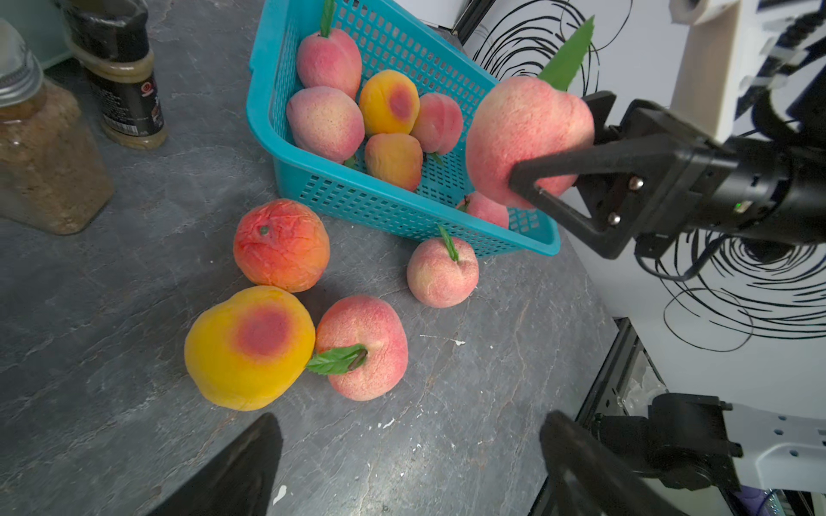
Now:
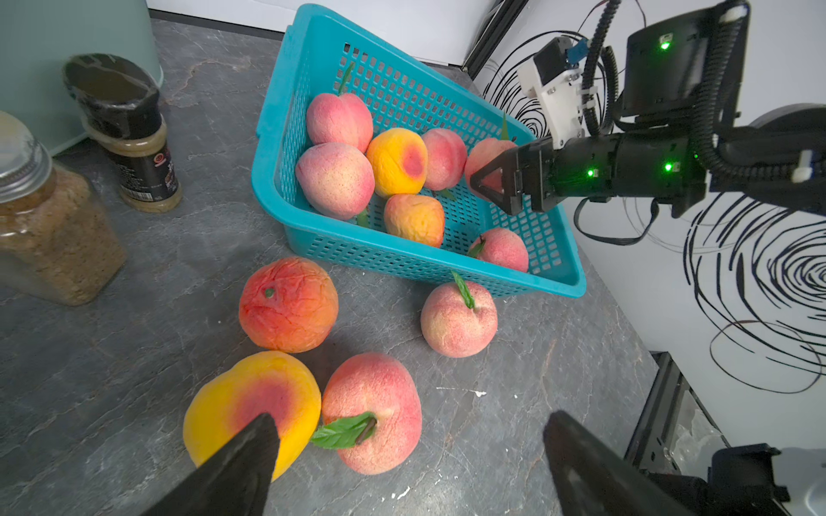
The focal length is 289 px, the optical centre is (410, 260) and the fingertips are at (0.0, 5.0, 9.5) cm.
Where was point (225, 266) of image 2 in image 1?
[215, 209]
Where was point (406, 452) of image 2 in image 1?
[394, 380]
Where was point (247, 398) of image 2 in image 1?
[248, 322]
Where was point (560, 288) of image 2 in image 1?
[537, 246]
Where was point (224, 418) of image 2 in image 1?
[226, 339]
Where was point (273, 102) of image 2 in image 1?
[266, 37]
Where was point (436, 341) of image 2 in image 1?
[422, 290]
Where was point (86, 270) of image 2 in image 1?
[76, 196]
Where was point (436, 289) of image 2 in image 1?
[422, 243]
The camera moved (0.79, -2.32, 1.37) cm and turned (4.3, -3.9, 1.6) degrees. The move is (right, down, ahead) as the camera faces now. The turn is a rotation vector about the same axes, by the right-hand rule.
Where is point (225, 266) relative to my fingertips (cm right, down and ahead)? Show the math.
Same point in image 1: (215, 209)
Lens distortion: small, but non-square pixels can throw off triangulation
Estimated depth ≈ 25.5 cm
Right of the camera = (x - centre x) · depth / focal length = (225 - 410) · 25.5 / 289 = -16.3 cm
Down from the camera = (y - centre y) · depth / focal length = (266 - 260) · 25.5 / 289 = 0.5 cm
Offset = (right, down, depth) - fingertips = (-16.3, 0.5, 25.5) - (0.0, 5.0, 9.5) = (-16.3, -4.5, 16.0) cm
Between the fingers? no
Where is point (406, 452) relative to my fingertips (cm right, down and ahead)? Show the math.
Same point in image 1: (394, 380)
Lens distortion: small, but non-square pixels can throw off triangulation
Estimated depth ≈ 20.7 cm
Right of the camera ≈ -0.2 cm
Down from the camera ≈ 12.8 cm
Offset = (right, down, depth) - fingertips = (-0.2, 12.8, 20.7) - (0.0, 5.0, 9.5) = (-0.2, 7.8, 11.2) cm
Between the fingers? no
